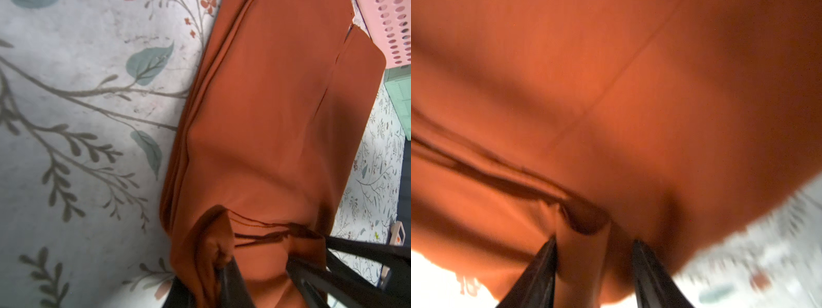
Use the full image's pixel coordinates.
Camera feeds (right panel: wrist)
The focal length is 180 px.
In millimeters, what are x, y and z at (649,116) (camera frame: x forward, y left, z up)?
(83, -15, 16)

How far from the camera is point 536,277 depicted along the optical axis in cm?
6.5

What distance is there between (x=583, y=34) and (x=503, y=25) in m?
0.034

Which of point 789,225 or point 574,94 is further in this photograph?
point 789,225

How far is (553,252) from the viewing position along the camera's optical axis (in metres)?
0.083

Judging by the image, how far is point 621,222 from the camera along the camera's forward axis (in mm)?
93

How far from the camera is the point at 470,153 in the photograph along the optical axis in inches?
3.20

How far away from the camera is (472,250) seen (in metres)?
0.091

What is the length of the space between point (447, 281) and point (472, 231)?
0.181ft

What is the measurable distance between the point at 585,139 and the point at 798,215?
118mm

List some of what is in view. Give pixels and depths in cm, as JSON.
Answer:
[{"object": "skirt", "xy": [598, 78], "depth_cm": 7.7}]

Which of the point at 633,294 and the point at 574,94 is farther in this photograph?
the point at 633,294

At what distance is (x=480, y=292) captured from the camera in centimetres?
11.0

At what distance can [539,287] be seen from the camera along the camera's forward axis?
64mm

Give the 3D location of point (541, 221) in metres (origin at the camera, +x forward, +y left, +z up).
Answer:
(0.088, 0.039, -0.033)

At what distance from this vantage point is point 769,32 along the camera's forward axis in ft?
0.260
